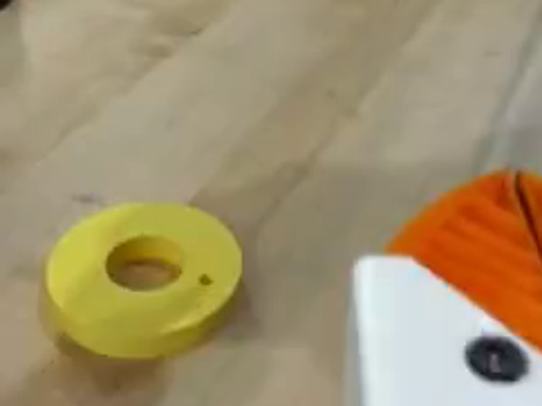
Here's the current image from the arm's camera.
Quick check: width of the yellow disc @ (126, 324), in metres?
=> 0.085m
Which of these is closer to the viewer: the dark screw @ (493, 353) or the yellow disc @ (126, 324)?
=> the dark screw
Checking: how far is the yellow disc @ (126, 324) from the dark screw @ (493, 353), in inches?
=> 10.0in
